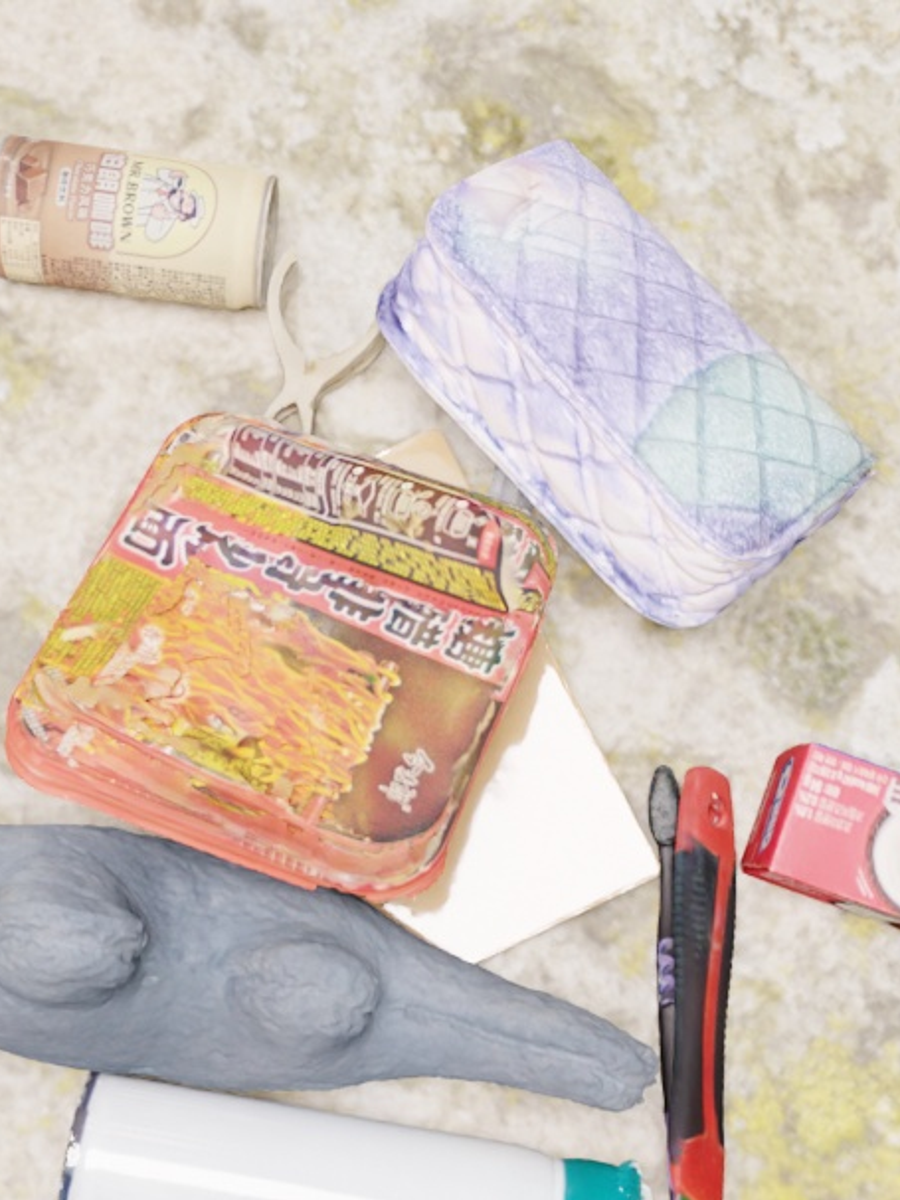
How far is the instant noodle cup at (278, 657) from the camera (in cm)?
68.0
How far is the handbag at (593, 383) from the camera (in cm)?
72.5
